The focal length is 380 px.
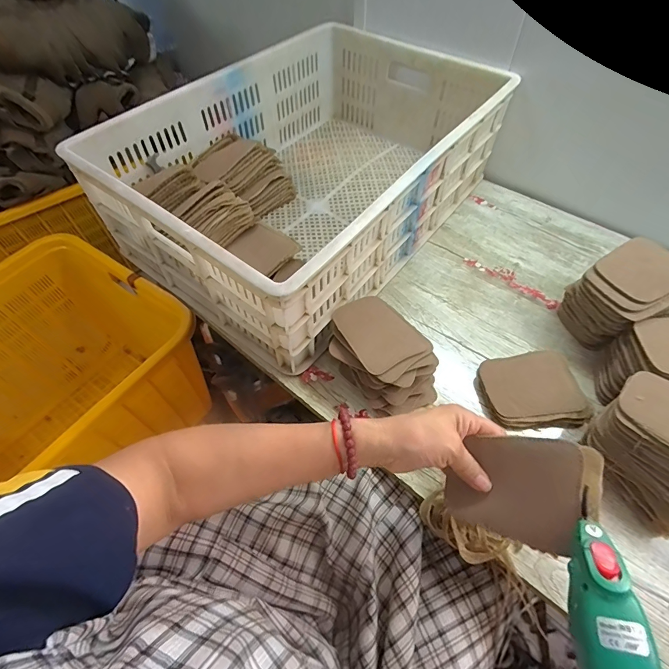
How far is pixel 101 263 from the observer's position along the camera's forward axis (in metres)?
1.060

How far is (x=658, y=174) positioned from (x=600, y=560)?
0.718 m

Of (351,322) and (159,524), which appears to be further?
(351,322)

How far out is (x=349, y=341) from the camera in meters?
0.475

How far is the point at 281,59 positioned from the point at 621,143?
25.75 inches

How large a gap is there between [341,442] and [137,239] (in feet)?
1.490

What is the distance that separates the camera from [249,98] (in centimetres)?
72.2

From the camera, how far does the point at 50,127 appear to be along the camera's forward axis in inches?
42.68

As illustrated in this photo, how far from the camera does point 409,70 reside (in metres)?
0.740

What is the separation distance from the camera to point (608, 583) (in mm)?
245

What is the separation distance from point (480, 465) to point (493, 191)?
0.629 meters

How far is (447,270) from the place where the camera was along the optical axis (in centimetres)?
64.3

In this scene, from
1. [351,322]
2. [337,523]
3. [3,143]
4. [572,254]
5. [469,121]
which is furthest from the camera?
[3,143]

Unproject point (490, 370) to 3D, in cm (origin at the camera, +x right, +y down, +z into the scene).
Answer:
(21.1, 4.8, 50.9)

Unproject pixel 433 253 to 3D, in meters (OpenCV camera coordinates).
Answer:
(0.175, -0.143, 0.669)

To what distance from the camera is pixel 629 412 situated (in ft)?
1.307

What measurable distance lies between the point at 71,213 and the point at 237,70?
0.803 m

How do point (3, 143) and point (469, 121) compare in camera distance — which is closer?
point (469, 121)

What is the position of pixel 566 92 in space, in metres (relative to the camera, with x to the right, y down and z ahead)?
(0.414, -0.431, 0.672)

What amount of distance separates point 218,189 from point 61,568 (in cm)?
48.2

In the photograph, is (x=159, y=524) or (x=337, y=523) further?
(x=337, y=523)

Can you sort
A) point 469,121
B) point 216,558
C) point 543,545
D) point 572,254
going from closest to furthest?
point 543,545, point 216,558, point 469,121, point 572,254

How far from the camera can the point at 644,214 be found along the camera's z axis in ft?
2.296
